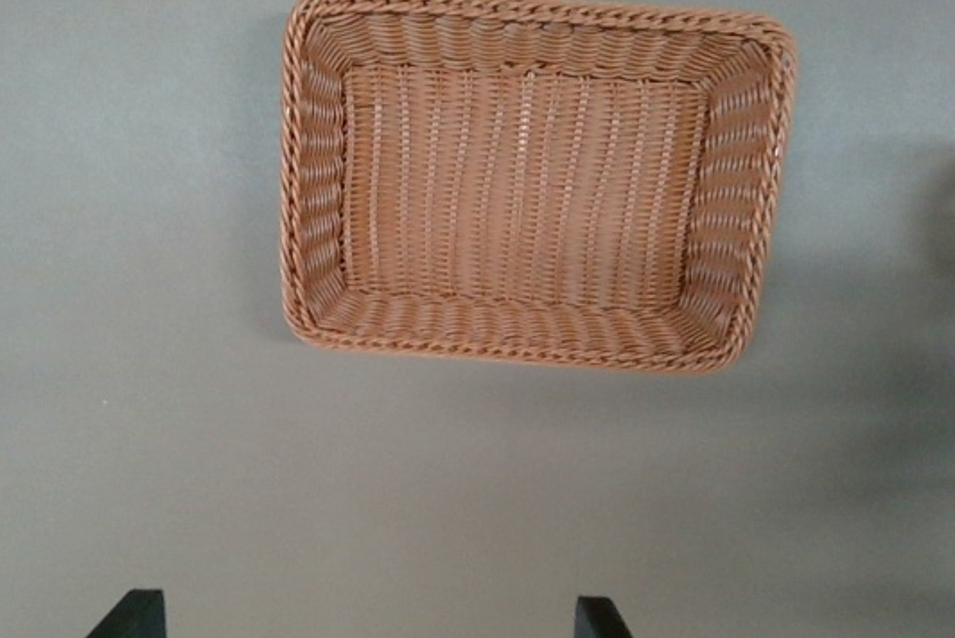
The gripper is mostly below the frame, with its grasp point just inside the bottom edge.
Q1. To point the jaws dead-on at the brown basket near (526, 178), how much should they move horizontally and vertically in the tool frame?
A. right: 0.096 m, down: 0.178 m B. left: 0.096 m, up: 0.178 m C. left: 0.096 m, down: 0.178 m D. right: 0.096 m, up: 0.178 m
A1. D

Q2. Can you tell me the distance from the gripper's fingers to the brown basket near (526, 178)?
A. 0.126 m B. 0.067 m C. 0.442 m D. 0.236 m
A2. C

